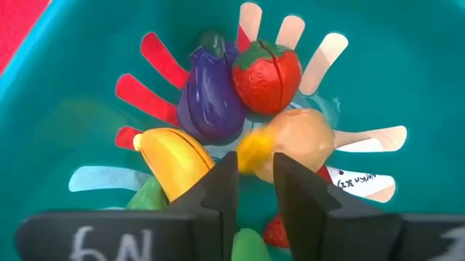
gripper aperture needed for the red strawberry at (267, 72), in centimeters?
My estimate is 4.4 centimeters.

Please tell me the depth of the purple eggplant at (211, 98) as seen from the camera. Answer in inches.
5.9 inches from the camera.

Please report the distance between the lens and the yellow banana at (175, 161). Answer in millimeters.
About 137 millimeters.

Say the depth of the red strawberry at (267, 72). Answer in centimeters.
Around 14.0 centimeters.

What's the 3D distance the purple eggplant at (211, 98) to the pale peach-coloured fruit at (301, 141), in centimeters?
Looks like 6.1 centimeters.

